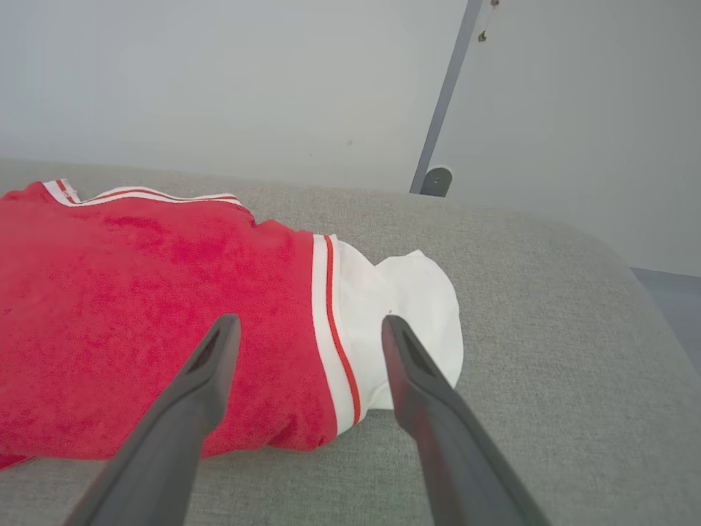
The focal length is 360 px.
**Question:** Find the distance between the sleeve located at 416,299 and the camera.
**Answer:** 21.6 cm from the camera.

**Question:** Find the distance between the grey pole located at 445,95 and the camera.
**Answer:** 46.2 cm from the camera.

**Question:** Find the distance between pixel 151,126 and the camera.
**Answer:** 45.1 cm from the camera.

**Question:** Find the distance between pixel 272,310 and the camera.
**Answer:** 19.4 cm from the camera.

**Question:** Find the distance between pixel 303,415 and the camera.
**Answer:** 16.1 cm from the camera.

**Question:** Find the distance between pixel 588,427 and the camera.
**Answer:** 21.1 cm from the camera.

